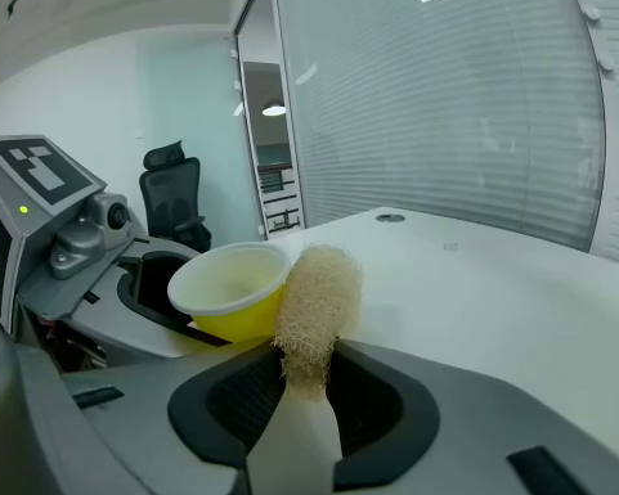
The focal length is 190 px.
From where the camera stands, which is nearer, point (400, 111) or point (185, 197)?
point (400, 111)

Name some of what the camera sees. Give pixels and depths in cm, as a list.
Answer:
- loofah (315, 295): 10.6 cm

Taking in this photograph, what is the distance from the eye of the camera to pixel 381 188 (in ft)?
1.837

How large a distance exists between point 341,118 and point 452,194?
1.474ft

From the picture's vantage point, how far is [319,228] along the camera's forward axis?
408mm

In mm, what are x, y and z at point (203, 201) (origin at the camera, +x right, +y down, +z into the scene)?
(-907, -391, 1514)

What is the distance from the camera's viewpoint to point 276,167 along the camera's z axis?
1.995 meters

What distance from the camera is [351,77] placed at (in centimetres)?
48.6

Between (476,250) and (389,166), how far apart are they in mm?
366

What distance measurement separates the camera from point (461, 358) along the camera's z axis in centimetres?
10.7

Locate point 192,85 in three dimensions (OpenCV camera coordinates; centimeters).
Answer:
(-98.3, -133.8, 116.2)

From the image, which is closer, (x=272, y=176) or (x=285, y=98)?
(x=285, y=98)

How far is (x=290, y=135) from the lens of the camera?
0.901 meters

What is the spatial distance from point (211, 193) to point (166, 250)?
165.4 centimetres

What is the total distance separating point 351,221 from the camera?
428 millimetres

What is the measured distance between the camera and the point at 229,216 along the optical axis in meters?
1.671

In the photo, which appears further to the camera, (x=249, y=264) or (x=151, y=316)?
(x=249, y=264)

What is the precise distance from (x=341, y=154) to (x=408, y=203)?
1.036 ft
